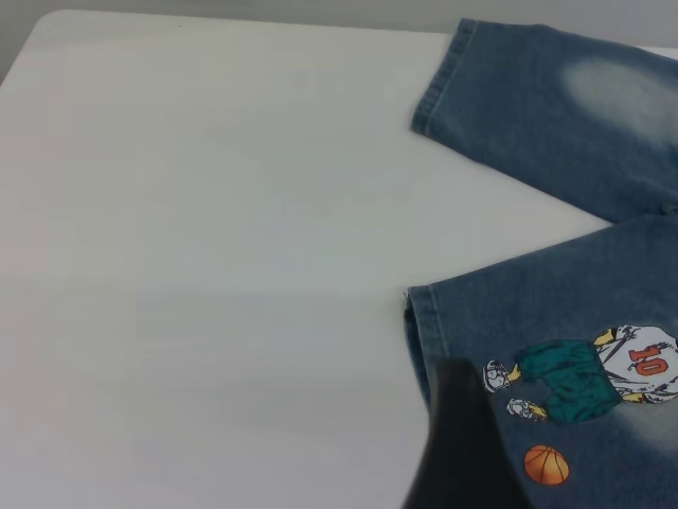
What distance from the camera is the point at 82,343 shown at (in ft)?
1.566

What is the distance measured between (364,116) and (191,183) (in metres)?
0.180

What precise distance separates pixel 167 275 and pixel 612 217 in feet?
1.241

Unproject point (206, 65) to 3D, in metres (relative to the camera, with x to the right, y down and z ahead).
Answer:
(-0.141, -0.198, 0.659)

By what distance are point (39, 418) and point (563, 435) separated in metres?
0.356

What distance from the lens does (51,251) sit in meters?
0.521

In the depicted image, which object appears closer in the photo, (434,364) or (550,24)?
(434,364)

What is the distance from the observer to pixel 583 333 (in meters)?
0.494

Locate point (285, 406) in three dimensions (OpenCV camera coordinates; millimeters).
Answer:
(-42, 102, 456)

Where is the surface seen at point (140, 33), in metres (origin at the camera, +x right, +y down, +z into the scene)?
(-0.214, -0.238, 0.683)

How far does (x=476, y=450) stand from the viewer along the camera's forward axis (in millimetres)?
93

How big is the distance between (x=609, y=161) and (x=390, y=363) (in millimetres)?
293

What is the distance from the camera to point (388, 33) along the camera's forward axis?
701mm

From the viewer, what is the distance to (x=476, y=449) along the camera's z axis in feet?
0.305

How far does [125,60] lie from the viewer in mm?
656

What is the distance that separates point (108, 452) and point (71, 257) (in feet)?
0.549

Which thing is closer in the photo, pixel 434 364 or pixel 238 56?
pixel 434 364

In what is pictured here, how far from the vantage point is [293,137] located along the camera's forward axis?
0.606 m

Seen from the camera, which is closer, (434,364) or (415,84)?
(434,364)

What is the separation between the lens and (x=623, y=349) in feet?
1.596

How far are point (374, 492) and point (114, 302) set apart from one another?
9.43 inches
